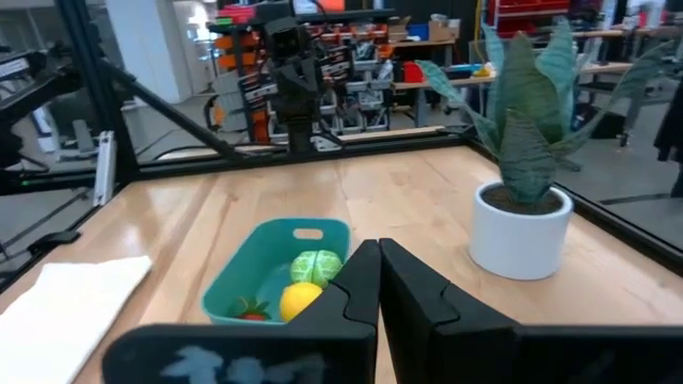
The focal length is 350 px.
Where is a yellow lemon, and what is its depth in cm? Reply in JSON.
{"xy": [302, 292], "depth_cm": 29.3}
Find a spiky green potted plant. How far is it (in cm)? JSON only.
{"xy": [523, 208], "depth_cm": 30.6}
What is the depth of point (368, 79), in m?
2.121
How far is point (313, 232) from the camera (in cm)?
39.0
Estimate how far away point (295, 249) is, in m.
0.386
